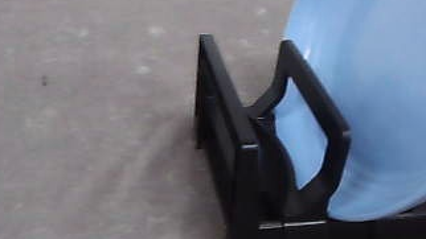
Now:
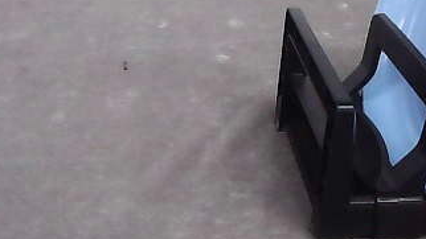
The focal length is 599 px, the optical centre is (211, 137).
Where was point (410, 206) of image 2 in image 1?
[315, 229]
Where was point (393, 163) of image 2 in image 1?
[299, 186]
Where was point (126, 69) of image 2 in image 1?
[45, 84]
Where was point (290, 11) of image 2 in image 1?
[203, 38]
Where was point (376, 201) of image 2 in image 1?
[283, 225]
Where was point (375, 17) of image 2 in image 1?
[283, 43]
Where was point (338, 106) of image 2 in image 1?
[242, 145]
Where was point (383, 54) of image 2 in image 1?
[290, 79]
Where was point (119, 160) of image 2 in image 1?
[39, 186]
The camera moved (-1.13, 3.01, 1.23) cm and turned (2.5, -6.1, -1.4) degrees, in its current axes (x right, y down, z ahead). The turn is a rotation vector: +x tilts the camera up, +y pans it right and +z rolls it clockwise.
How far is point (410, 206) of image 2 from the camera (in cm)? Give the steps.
Same point in image 1: (315, 229)
Lens distortion: small
With the camera's turn undone = (315, 229) rotated by (-2.5, 6.1, 1.4) degrees = (381, 262)
Shift in y = 262 - 206 = 56 px
Pixels from centre = 262 - 137 = 125 px
Depth = (focal length · move down - pixels from centre · move ahead) / shift = (599 · 3.01 - 125 · 1.23) / 56 = (1802.99 - 153.75) / 56 = 1649.24 / 56 = 29.5 cm
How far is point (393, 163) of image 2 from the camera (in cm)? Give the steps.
Same point in image 1: (299, 186)
Lens distortion: small
With the camera's turn undone = (299, 186) rotated by (-2.5, 6.1, 1.4) degrees = (364, 217)
Shift in y = 217 - 163 = 54 px
Pixels from centre = 217 - 137 = 80 px
Depth = (focal length · move down - pixels from centre · move ahead) / shift = (599 · 3.01 - 80 · 1.23) / 54 = (1802.99 - 98.4) / 54 = 1704.59 / 54 = 31.6 cm
